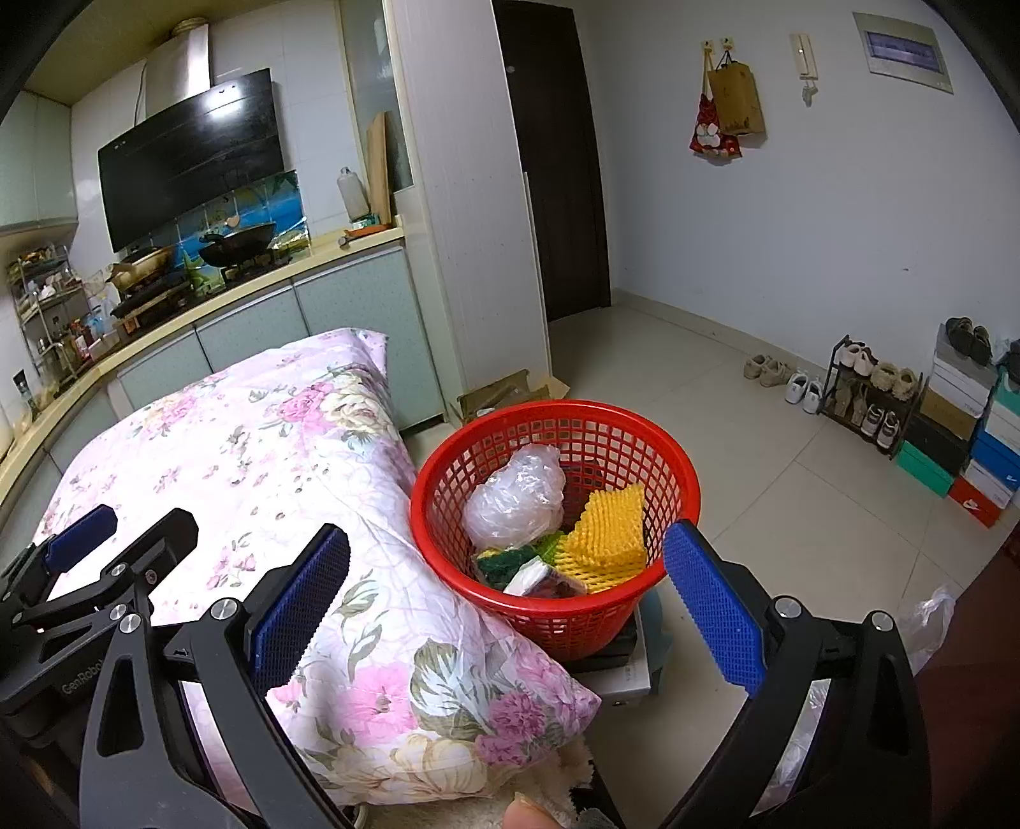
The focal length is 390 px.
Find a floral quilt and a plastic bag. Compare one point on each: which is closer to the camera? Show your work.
Floral quilt: pixel (412, 697), depth: about 14.2 cm
Plastic bag: pixel (518, 505), depth: about 29.2 cm
Compare the depths: 14.2 < 29.2
Closer: floral quilt
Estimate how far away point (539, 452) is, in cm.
31.5
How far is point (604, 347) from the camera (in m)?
1.901
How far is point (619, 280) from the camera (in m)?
2.314
